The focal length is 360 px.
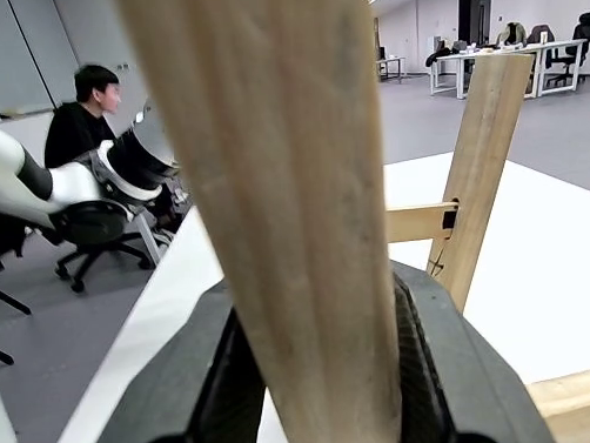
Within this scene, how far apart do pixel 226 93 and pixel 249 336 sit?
0.038 meters

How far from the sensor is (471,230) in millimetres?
170

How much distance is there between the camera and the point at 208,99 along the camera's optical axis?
0.162 feet

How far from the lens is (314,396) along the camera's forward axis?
0.064m

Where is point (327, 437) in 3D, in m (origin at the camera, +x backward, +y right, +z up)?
(-0.068, 0.006, -0.044)

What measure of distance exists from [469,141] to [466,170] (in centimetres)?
1.3

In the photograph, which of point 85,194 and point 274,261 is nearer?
point 274,261

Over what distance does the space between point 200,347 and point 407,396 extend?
39 millimetres

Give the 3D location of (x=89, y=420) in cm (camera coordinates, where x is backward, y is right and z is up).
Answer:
(-32.4, -18.6, -18.0)

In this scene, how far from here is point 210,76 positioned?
0.048 m

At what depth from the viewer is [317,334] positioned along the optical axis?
59 mm

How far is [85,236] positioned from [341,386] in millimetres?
387

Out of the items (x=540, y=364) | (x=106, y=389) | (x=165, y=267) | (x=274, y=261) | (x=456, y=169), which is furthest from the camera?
(x=165, y=267)

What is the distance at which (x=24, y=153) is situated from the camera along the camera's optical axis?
0.344 meters

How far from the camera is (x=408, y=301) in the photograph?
0.231ft

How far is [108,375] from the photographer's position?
378mm

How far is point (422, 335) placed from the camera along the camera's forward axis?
2.44 inches

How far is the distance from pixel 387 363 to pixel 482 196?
0.134m

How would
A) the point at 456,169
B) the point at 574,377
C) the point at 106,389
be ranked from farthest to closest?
the point at 106,389
the point at 456,169
the point at 574,377

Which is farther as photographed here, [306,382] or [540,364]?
[540,364]

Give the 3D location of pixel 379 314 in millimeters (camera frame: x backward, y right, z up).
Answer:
(-58, 14, -16)

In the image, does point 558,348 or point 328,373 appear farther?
point 558,348
